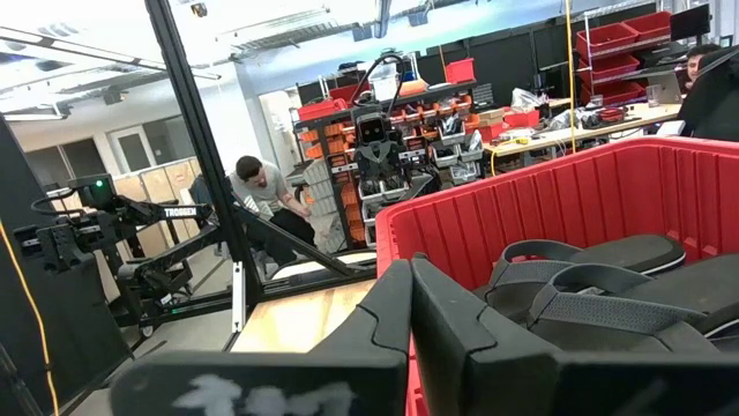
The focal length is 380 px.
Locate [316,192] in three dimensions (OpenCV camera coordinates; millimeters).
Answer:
(-418, -134, 2887)

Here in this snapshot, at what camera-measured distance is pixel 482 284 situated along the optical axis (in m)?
0.62

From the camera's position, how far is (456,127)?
2257mm

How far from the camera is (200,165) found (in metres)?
0.77

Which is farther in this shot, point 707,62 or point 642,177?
point 707,62

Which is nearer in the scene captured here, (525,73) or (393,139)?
(393,139)

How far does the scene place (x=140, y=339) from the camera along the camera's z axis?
2638 mm

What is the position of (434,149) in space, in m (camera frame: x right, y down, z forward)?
(0.398, -0.374, 2.315)

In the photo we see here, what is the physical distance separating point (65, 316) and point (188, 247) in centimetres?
191.9

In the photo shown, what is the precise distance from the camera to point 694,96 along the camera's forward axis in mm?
1940

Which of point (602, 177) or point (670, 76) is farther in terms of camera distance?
point (670, 76)

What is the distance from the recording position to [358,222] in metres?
2.80

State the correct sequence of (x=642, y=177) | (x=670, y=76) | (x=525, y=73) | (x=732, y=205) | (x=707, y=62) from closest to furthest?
(x=732, y=205) < (x=642, y=177) < (x=707, y=62) < (x=670, y=76) < (x=525, y=73)

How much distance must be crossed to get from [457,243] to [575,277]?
0.22 m

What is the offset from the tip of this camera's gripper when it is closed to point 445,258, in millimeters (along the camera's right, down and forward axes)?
(111, 61, 500)

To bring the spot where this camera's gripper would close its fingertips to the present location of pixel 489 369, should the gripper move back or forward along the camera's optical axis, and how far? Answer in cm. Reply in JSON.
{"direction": "back", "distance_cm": 5.8}

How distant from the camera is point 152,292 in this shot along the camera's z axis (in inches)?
33.80

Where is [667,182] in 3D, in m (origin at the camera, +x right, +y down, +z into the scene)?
(0.420, -0.039, 0.519)

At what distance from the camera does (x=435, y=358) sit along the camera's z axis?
2.94 inches

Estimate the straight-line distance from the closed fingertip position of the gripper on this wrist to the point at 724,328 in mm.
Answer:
332

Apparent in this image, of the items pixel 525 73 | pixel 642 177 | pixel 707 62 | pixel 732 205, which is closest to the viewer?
pixel 732 205

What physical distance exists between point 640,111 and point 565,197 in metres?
2.52

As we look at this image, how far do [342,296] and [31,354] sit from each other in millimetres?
2232

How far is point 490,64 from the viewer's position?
4.02m

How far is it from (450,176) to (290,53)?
3.53 meters

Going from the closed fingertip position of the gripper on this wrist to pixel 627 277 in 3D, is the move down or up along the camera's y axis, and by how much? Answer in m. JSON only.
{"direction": "down", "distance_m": 0.055}

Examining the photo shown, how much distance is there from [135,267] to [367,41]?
15.486 ft
